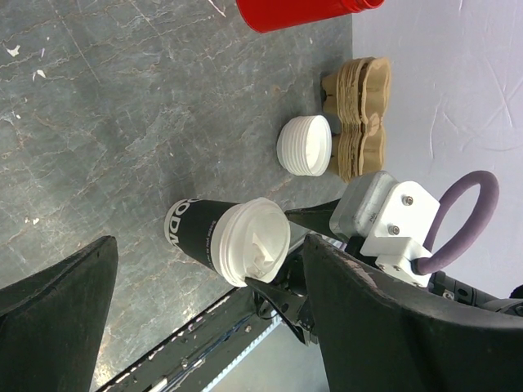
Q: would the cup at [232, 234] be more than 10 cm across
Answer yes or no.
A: no
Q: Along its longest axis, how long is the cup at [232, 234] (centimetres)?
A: 13.6 cm
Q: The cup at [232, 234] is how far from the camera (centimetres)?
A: 33.3 cm
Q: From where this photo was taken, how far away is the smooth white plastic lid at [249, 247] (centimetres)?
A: 33.2 cm
